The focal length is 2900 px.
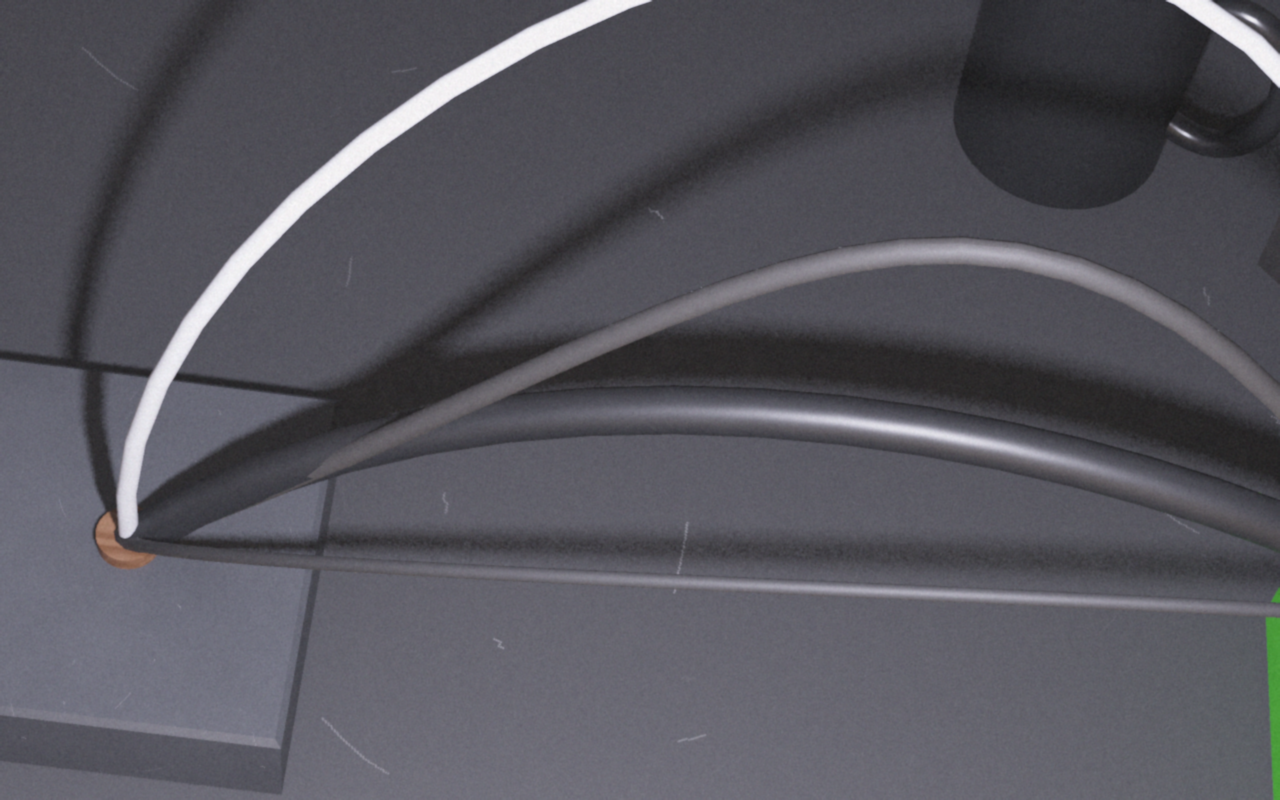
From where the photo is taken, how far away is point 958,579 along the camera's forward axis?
3.047ft

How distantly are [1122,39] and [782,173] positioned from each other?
13.4cm

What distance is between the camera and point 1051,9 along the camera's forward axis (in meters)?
0.945

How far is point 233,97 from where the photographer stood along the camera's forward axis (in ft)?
3.316

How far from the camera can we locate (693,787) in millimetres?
878

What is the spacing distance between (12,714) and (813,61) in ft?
1.267

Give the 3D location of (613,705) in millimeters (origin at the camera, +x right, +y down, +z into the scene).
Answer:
(-8, 94, 891)

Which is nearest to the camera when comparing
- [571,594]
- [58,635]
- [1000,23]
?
[58,635]

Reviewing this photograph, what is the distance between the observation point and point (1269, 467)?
965 mm

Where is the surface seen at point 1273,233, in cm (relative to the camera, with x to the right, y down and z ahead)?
(21.8, -5.7, 99.7)

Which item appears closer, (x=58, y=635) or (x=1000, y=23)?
(x=58, y=635)

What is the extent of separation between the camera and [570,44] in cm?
103.9

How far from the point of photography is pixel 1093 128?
981 millimetres

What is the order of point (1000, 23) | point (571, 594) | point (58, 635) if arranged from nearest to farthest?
point (58, 635)
point (571, 594)
point (1000, 23)

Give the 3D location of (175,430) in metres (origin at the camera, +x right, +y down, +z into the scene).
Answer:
(-0.143, 0.009, 0.892)

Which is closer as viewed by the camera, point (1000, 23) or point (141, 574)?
point (141, 574)

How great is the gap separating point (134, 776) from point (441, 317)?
0.195m

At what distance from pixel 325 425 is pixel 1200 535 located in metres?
0.287

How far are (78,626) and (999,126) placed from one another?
1.192 ft

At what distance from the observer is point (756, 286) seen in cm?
70.4

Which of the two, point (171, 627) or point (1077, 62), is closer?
point (171, 627)

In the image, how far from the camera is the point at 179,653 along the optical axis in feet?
2.786

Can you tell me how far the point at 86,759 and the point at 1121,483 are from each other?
316 mm
